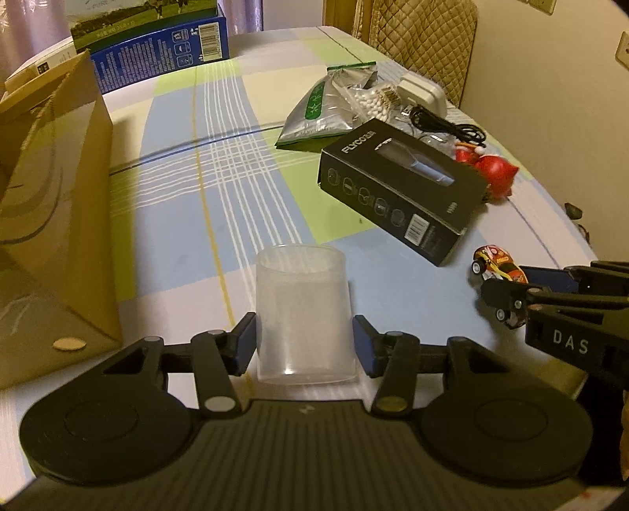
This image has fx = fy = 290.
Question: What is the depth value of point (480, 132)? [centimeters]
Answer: 27.5

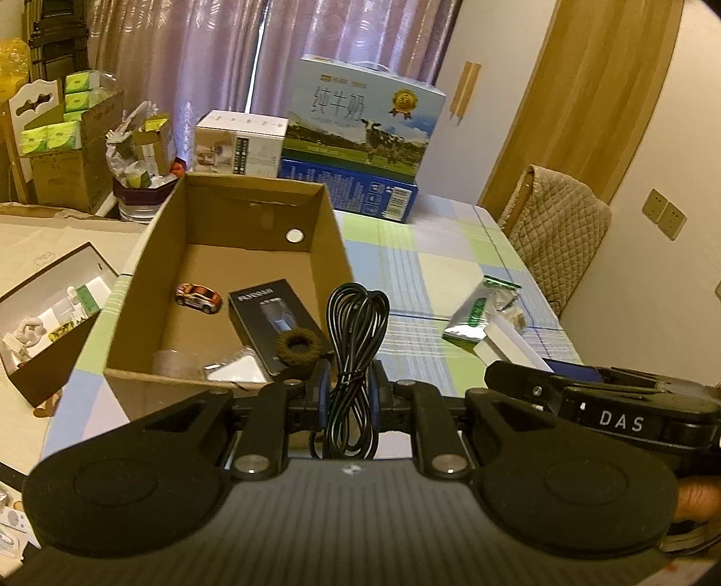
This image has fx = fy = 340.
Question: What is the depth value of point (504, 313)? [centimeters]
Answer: 52.4

